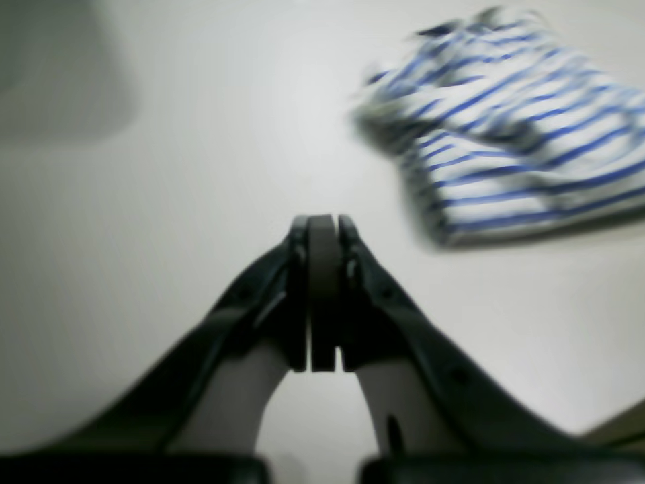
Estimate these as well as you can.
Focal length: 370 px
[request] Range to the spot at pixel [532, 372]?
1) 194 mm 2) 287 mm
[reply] 1)
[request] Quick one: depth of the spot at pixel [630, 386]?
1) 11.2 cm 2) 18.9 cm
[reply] 2)
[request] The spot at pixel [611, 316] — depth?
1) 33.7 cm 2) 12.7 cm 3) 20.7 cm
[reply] 3)
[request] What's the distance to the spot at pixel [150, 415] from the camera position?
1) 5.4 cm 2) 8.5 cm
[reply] 1)
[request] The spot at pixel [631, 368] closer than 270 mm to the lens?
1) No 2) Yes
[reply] 2)
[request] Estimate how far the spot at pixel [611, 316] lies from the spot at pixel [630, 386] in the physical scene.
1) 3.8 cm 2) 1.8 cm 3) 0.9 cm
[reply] 1)
